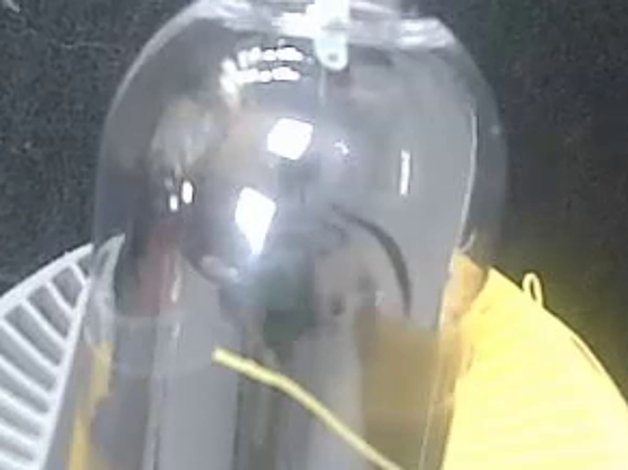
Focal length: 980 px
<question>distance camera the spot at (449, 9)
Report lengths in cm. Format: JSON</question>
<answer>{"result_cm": 17.7}</answer>
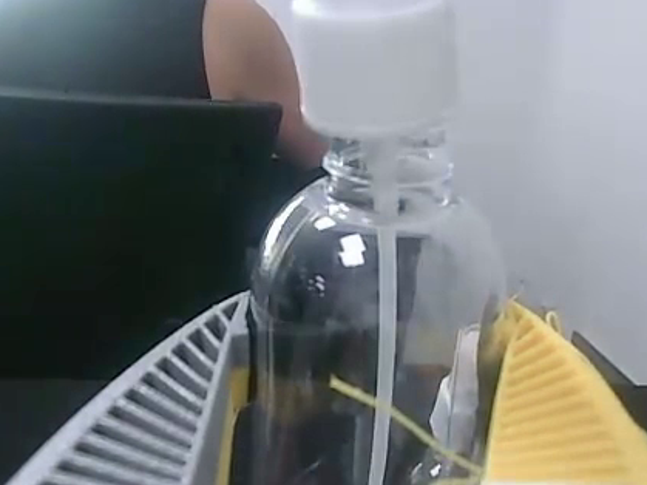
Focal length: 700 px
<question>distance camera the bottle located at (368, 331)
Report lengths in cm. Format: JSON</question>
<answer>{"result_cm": 10.8}</answer>
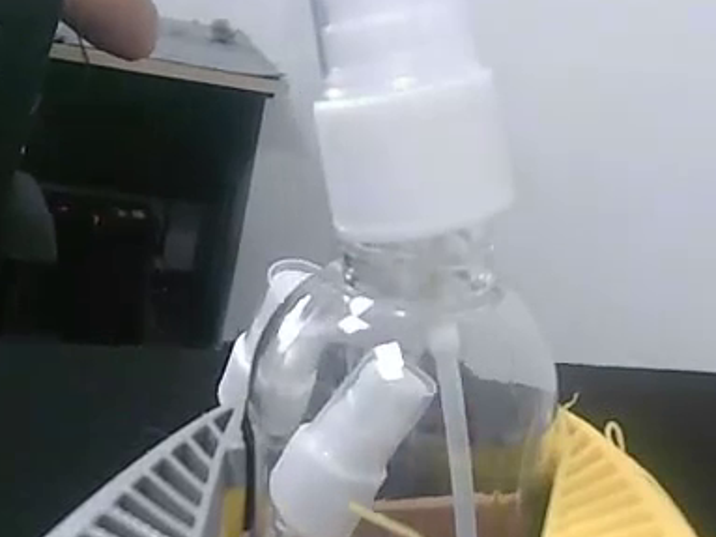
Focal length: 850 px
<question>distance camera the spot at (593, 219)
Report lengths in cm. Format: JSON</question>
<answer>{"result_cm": 110.5}</answer>
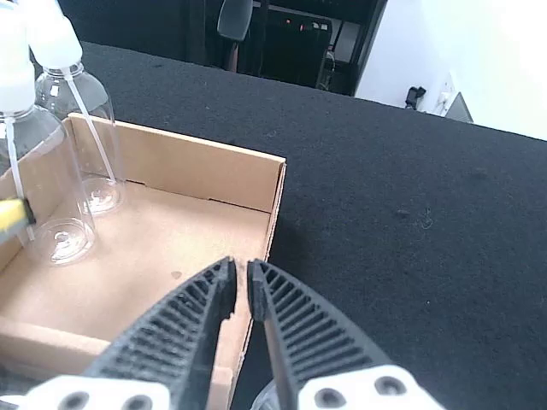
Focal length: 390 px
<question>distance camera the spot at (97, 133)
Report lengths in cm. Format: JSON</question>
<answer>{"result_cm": 22.8}</answer>
